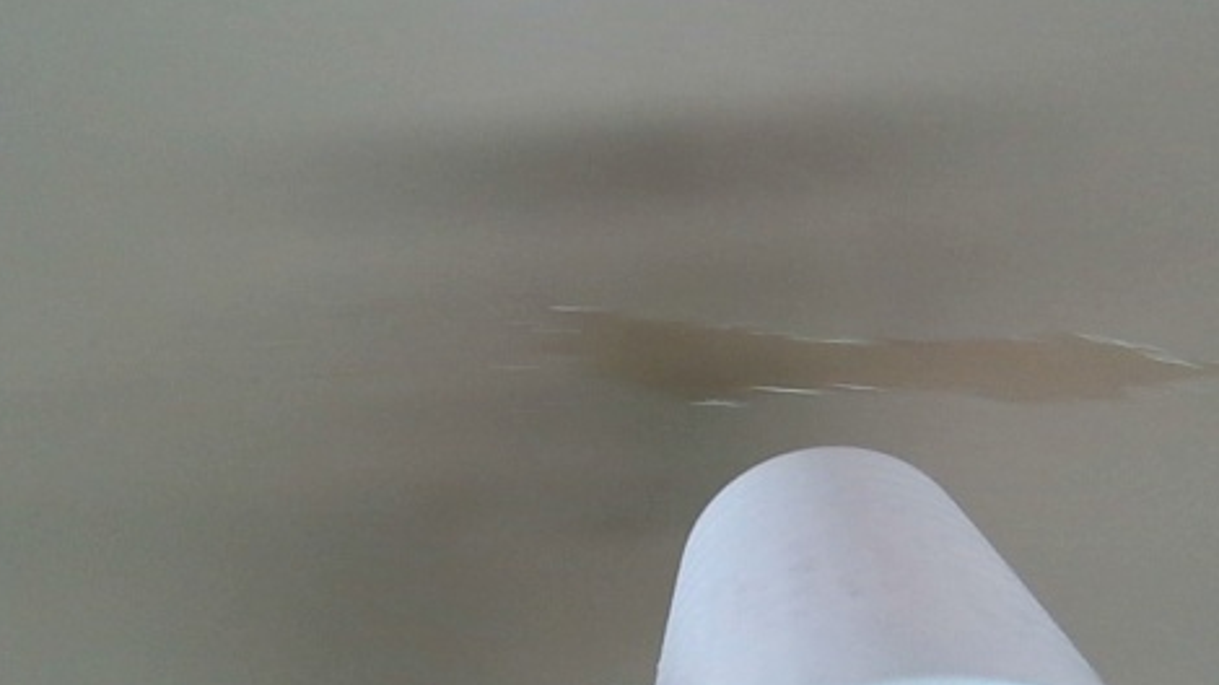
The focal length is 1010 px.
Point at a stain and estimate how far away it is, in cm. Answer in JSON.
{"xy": [888, 361], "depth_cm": 40.8}
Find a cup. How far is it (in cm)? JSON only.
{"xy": [875, 608], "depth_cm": 13.4}
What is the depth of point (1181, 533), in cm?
45.1
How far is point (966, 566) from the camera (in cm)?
15.2
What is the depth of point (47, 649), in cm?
43.2
